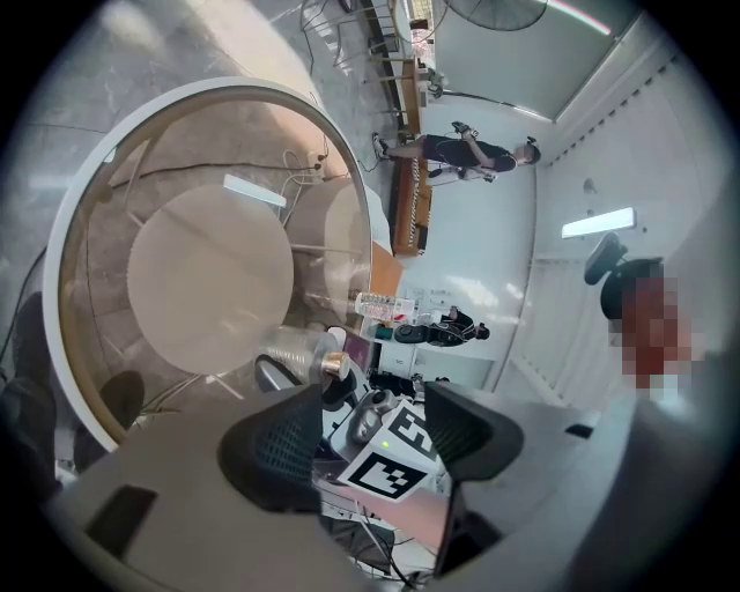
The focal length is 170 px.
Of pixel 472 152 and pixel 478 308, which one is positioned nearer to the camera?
pixel 472 152

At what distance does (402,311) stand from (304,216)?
388 millimetres

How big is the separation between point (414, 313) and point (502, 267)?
3.379m

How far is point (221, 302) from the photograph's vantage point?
349mm

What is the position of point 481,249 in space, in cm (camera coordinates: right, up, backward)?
(202.2, 90.6, -288.3)

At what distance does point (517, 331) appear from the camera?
2.849m

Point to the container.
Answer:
(294, 348)

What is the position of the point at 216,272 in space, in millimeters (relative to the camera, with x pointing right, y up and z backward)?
(-370, 60, -328)

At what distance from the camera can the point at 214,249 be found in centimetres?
31.2

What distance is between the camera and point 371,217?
1159mm

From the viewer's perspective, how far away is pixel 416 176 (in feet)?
8.251

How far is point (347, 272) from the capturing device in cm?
60.2

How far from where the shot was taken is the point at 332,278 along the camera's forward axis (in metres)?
0.619

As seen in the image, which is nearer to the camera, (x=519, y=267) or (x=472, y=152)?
(x=472, y=152)

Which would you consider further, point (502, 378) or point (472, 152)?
point (502, 378)

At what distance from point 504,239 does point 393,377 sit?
335.2 centimetres

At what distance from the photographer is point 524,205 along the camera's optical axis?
2.482m

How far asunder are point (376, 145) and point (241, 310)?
2.102m
